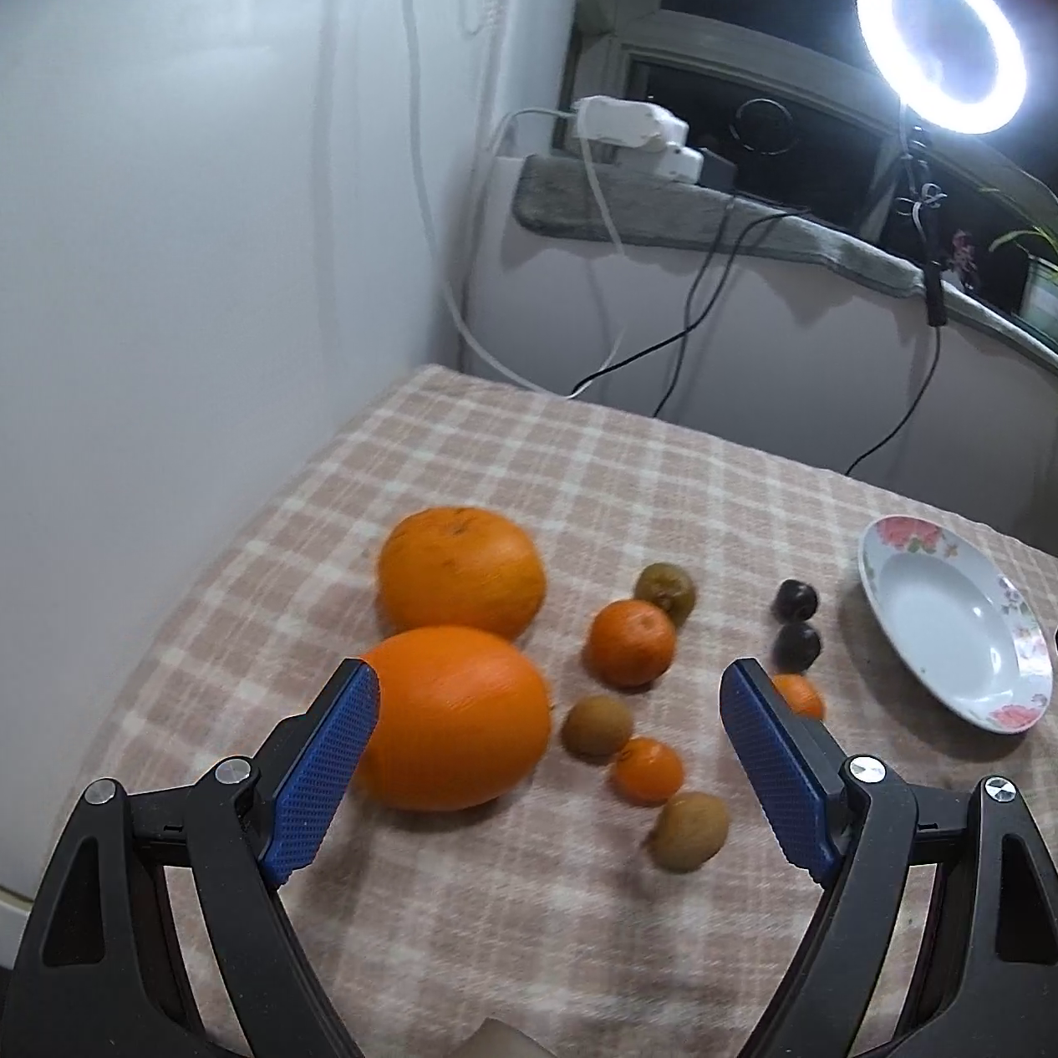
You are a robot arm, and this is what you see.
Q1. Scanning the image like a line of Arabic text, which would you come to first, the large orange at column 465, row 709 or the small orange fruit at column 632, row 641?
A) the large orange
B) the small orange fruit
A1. B

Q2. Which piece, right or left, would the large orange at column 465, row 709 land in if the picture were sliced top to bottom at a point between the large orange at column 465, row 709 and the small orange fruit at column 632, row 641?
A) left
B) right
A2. A

